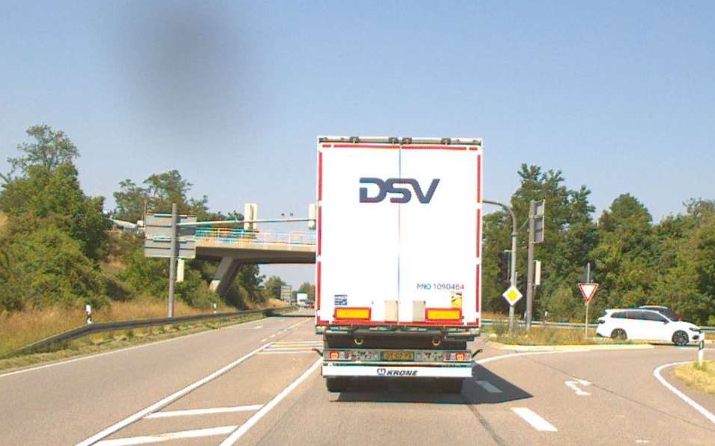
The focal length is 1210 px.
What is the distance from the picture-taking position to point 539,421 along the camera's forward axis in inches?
626

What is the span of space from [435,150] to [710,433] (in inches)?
245

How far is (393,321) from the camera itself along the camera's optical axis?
1840 centimetres

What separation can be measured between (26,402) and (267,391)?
13.9ft

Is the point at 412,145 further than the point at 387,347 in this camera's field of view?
No

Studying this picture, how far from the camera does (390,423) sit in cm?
1551

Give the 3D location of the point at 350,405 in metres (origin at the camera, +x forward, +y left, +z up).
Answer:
(17.98, 0.11, -2.61)

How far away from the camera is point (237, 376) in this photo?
980 inches

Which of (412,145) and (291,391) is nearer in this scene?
(412,145)

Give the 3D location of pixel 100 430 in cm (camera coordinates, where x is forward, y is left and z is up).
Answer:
(1417, 301, -232)

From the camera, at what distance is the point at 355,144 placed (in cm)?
1858

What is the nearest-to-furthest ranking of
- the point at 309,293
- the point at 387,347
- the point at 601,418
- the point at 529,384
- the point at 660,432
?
the point at 660,432 → the point at 601,418 → the point at 309,293 → the point at 387,347 → the point at 529,384

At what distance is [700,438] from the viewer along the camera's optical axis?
47.2 ft

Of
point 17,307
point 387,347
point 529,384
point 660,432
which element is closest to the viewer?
point 660,432

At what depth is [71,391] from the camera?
2043 cm

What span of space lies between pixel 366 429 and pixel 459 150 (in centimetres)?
552

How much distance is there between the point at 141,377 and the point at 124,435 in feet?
35.6

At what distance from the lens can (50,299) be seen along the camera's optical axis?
52.0m

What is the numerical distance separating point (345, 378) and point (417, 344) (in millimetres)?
1467

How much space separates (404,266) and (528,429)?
14.7 feet

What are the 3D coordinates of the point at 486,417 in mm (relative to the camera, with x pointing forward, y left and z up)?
(16473, -1778, -2541)

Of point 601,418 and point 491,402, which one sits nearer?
point 601,418

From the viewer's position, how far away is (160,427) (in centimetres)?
1453
